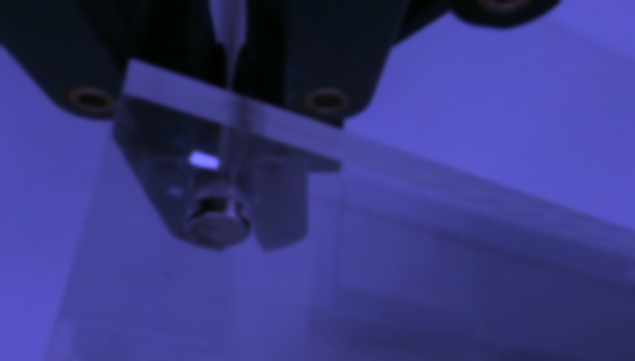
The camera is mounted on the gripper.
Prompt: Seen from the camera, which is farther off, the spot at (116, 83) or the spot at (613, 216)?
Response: the spot at (613, 216)

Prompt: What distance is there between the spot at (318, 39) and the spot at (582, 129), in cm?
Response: About 12.3cm.

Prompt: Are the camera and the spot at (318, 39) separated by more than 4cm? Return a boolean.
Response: True

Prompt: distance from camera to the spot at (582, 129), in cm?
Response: About 16.1cm.

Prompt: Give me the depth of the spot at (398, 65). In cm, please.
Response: Around 14.0cm.

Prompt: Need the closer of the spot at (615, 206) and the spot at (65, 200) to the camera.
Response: The closer one is the spot at (65, 200).

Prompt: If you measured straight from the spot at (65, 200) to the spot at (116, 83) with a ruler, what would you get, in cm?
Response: About 8.9cm, straight-line.

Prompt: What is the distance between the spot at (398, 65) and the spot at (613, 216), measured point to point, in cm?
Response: The distance is about 9.6cm.

